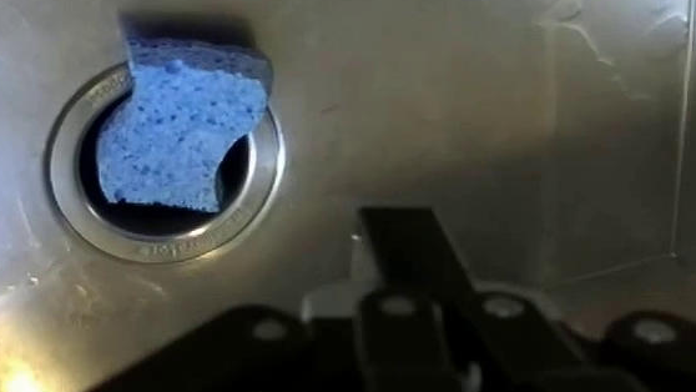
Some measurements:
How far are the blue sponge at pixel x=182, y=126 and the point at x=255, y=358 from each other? roughly 33.2 centimeters
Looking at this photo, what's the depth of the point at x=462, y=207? The depth is 52.0 centimeters.
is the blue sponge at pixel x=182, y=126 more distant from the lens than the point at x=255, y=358 yes
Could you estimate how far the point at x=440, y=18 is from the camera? Looks like 45.7 centimeters.
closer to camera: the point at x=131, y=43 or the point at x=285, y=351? That's the point at x=285, y=351.
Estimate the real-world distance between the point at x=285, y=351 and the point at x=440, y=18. About 36.0 centimeters, straight-line.
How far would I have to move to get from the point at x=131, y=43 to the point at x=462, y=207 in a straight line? Best guess: 21.0 centimeters.
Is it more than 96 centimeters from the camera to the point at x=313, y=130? no
